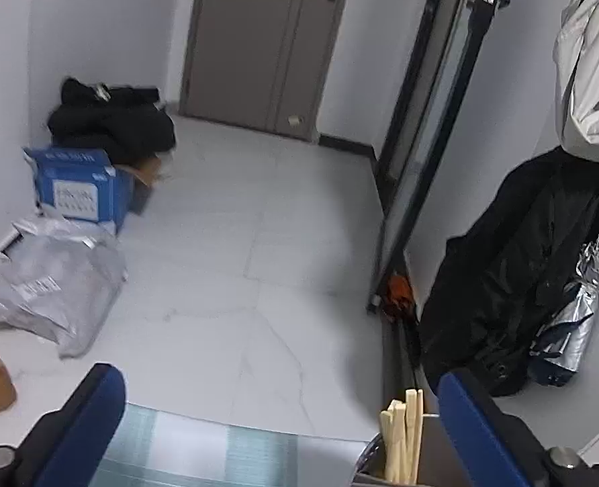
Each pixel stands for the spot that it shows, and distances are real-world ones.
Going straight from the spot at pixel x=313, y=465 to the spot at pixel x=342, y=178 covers 73 inches.
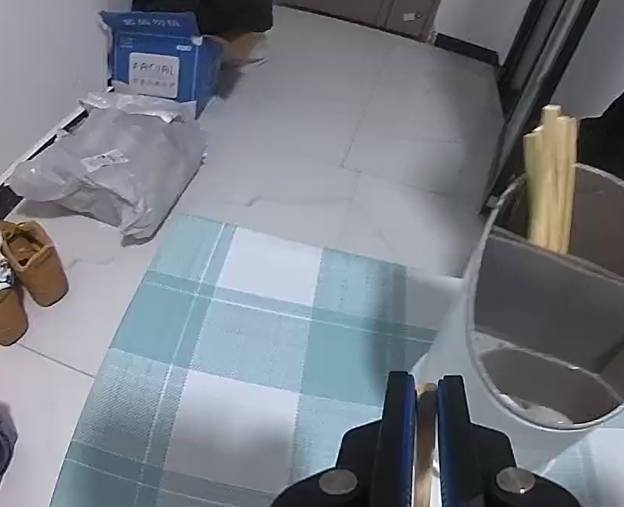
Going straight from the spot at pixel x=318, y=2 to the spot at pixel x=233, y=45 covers 54 inches.
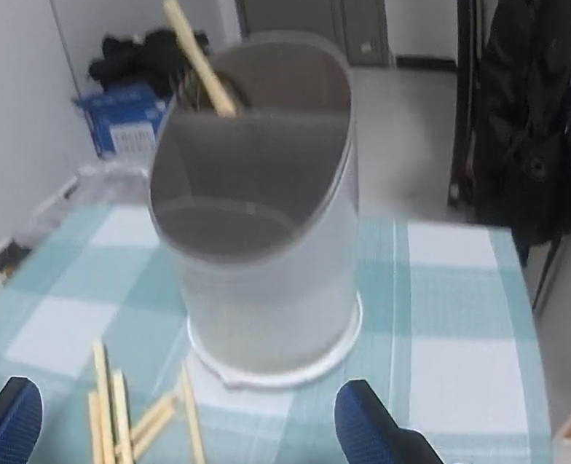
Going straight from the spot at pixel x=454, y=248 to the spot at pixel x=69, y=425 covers 13 inches.
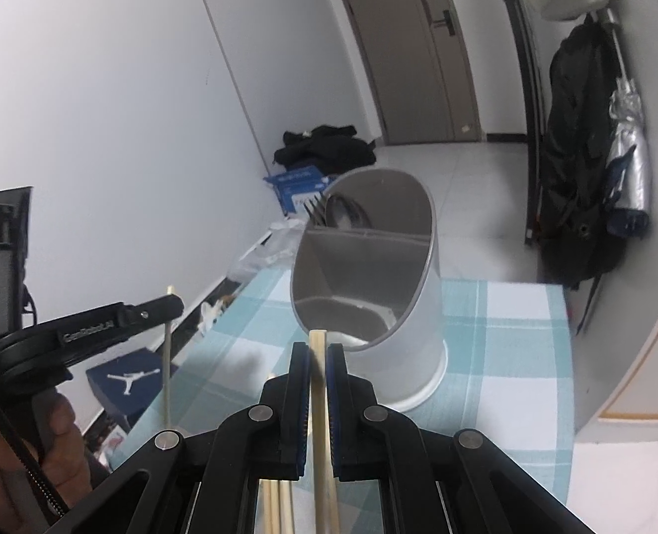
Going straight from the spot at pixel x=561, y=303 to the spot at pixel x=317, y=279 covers 11 inches.
